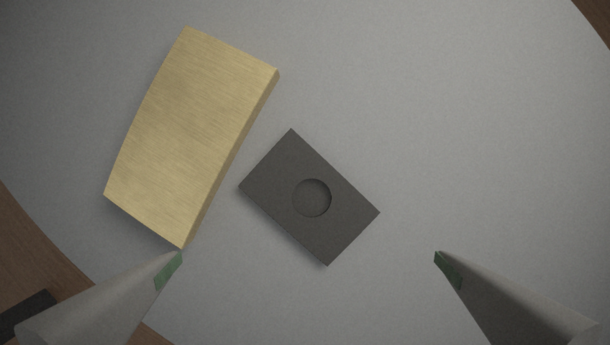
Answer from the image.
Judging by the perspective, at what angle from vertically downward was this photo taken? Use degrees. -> 4 deg
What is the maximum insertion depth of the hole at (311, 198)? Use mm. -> 6 millimetres
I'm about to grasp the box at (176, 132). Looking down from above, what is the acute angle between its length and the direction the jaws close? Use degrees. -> 60 deg
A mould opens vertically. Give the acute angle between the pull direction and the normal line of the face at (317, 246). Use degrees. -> 0 deg
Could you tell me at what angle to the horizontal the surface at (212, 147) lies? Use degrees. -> 0 deg
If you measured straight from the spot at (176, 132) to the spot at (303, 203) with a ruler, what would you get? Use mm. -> 129 millimetres
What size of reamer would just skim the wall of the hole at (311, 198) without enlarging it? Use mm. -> 35 millimetres
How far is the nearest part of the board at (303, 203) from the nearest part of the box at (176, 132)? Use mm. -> 16 millimetres
